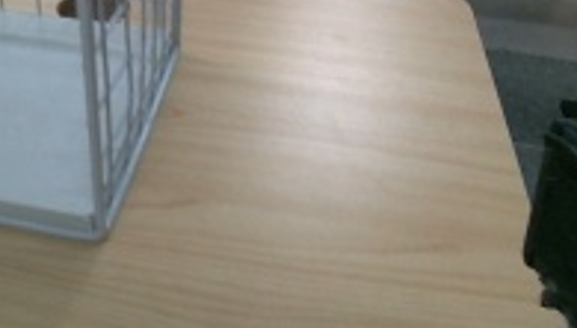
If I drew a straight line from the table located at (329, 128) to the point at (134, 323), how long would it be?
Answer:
15.0 centimeters
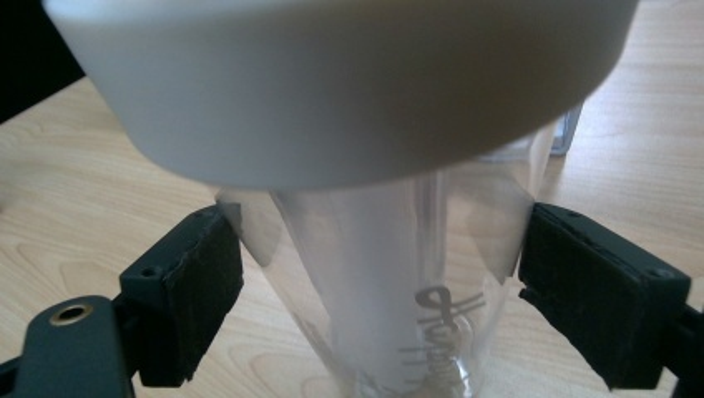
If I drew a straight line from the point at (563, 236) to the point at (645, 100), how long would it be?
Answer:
26.4 centimeters
